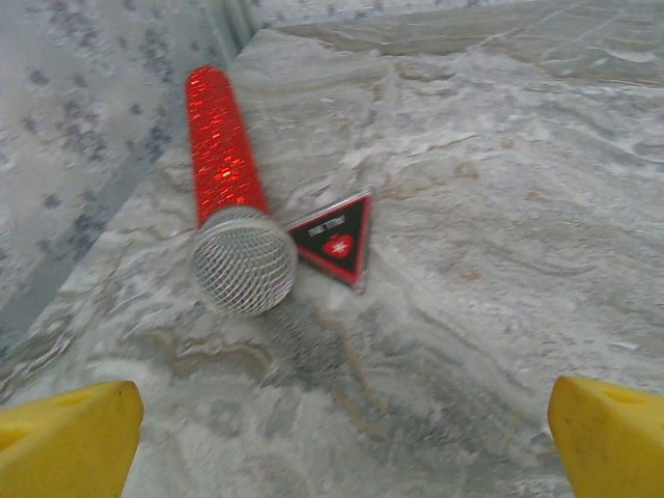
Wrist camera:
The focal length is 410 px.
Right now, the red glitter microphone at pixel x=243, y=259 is 4.4 in from the gripper tips.
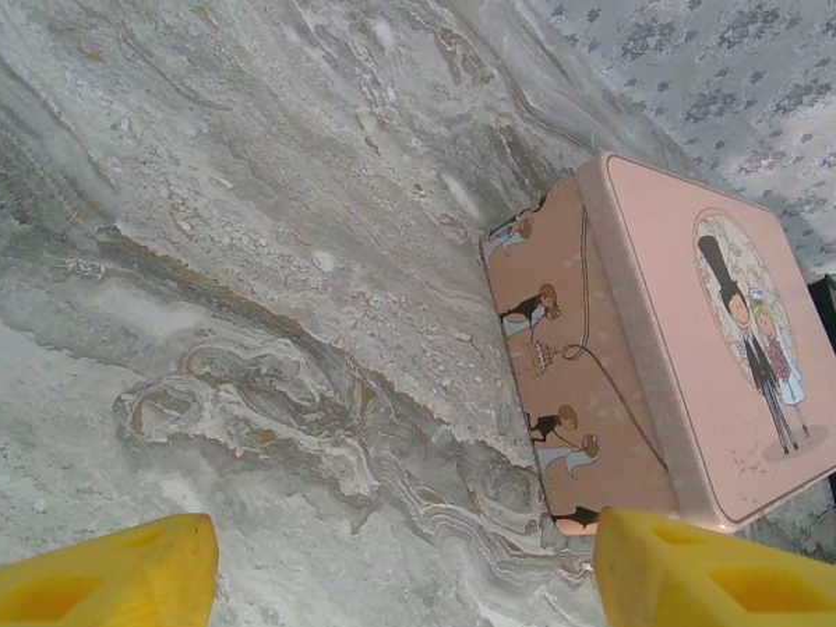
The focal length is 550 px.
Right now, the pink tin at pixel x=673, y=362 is 7.4 in from the gripper tips.
